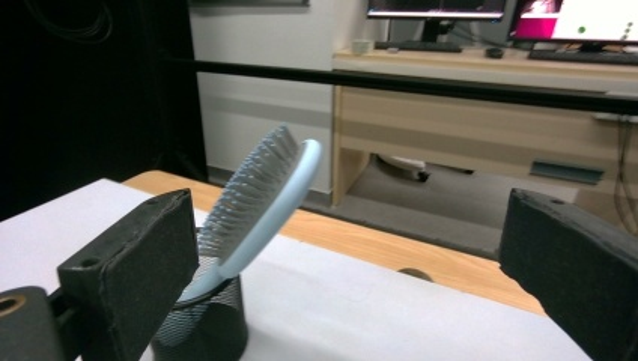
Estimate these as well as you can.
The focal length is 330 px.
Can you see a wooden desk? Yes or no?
yes
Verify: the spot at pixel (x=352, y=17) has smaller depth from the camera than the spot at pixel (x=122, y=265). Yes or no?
no
